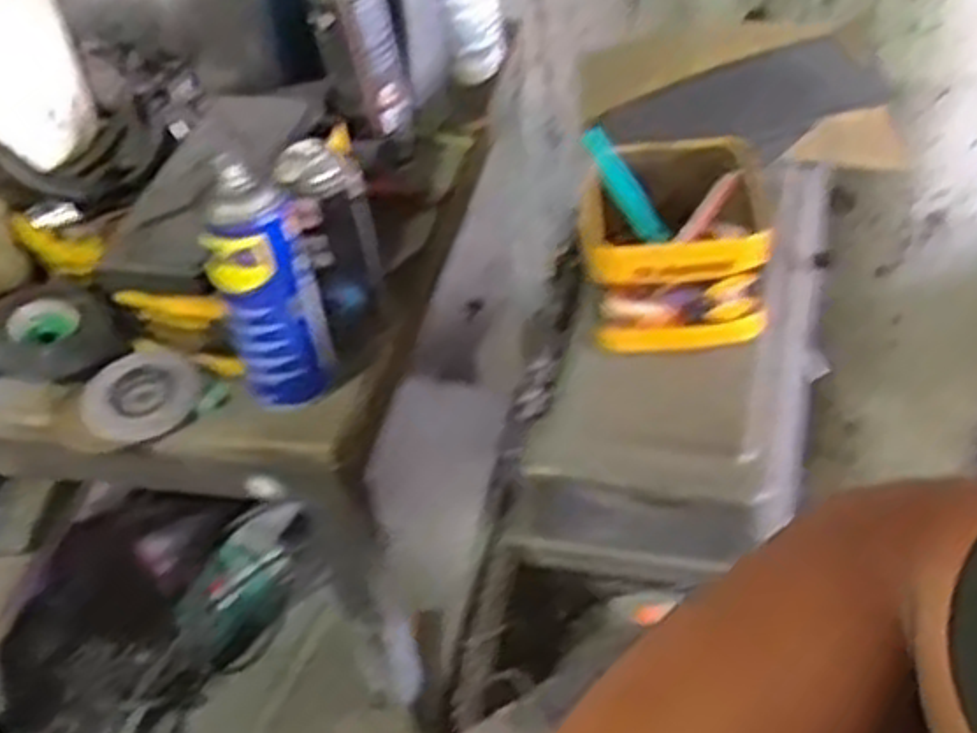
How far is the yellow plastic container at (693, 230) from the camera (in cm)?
80.8
